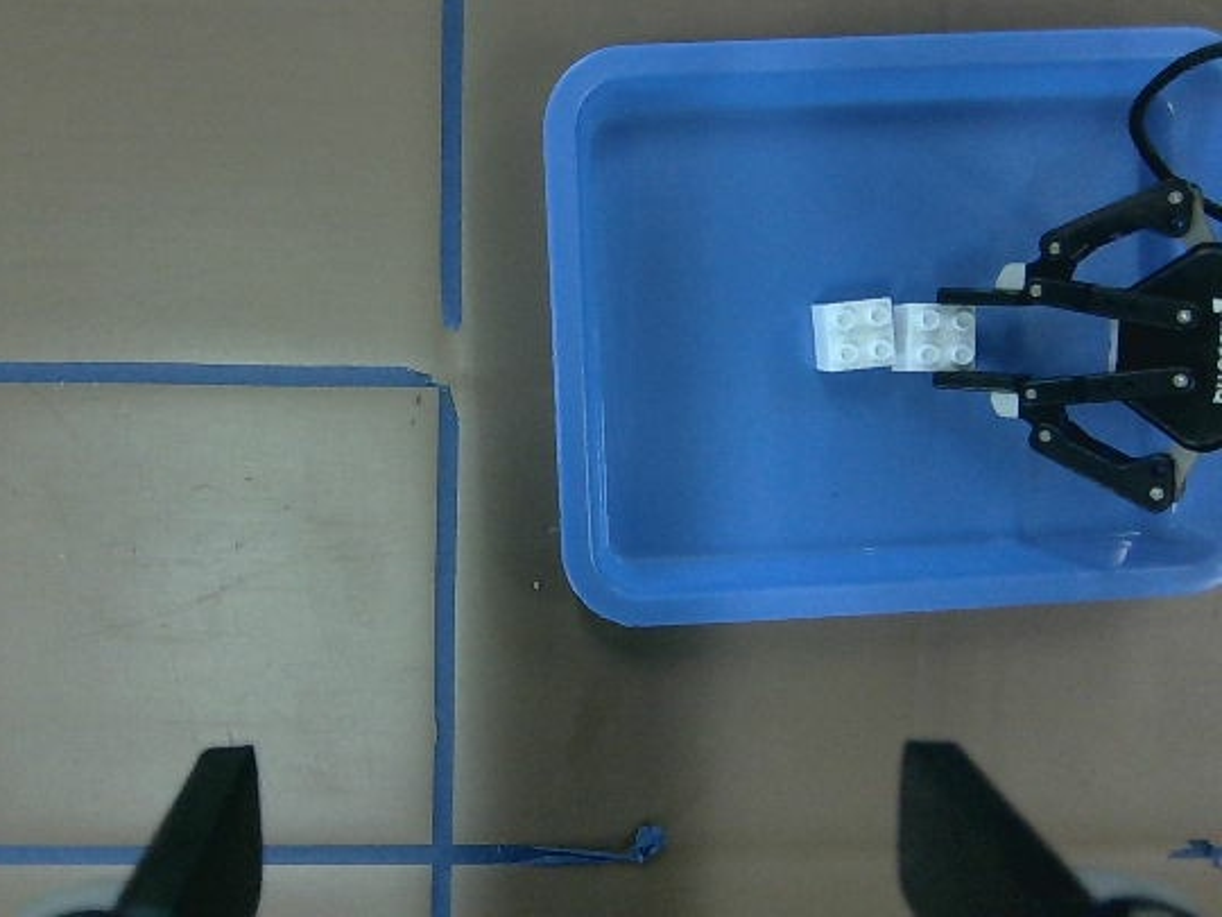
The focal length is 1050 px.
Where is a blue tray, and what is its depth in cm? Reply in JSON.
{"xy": [741, 182], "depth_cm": 50.8}
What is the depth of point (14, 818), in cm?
51.8
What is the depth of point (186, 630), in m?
0.52
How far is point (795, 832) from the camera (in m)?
0.53
